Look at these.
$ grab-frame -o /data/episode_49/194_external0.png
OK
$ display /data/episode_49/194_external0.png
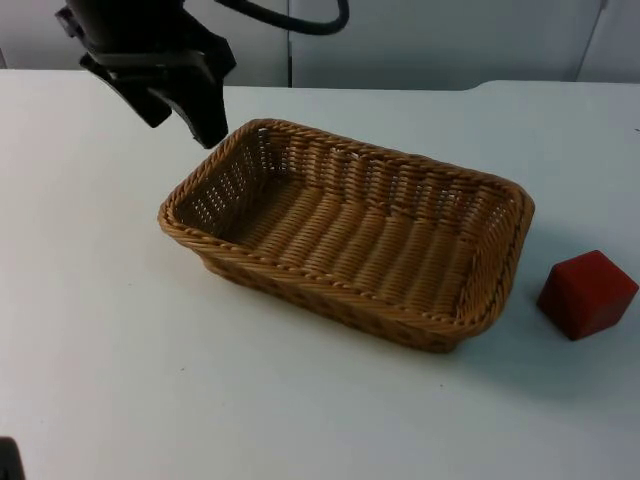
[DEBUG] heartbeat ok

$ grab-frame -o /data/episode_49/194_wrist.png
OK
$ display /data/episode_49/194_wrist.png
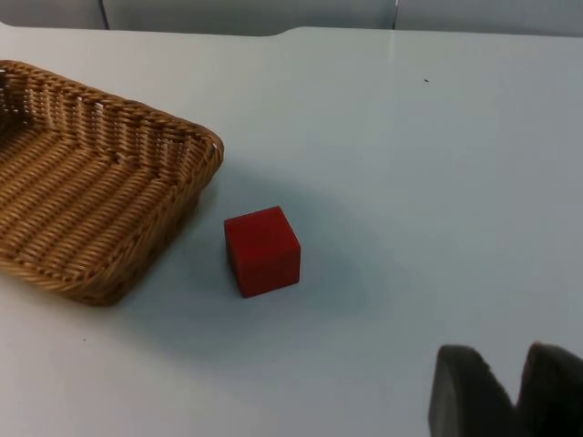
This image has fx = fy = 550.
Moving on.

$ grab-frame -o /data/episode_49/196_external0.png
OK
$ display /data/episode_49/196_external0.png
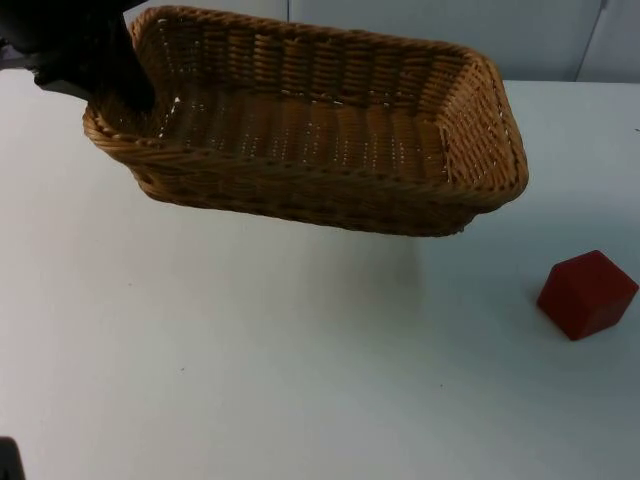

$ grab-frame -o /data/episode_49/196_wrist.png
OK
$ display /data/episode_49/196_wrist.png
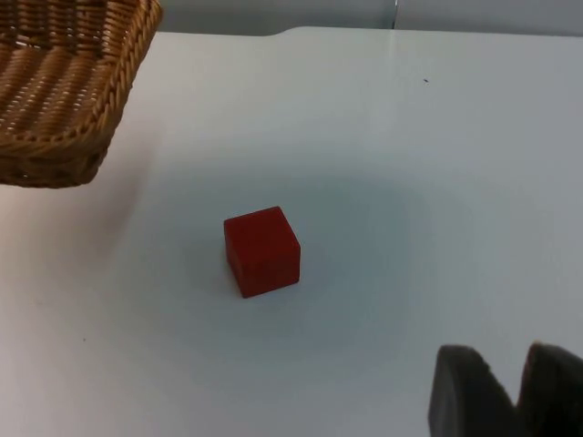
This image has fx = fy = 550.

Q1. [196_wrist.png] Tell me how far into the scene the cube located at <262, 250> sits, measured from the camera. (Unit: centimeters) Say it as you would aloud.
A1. Forty-three centimetres

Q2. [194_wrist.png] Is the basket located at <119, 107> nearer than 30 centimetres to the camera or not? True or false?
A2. False

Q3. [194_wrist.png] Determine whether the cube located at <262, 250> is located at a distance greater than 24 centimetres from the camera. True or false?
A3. True

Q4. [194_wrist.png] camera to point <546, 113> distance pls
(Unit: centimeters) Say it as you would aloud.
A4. Sixty-three centimetres

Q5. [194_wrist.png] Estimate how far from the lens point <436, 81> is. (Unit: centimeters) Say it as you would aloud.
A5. Sixty-eight centimetres

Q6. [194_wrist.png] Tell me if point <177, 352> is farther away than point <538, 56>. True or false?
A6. False

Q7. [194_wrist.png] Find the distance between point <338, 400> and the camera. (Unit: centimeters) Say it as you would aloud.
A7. Forty centimetres

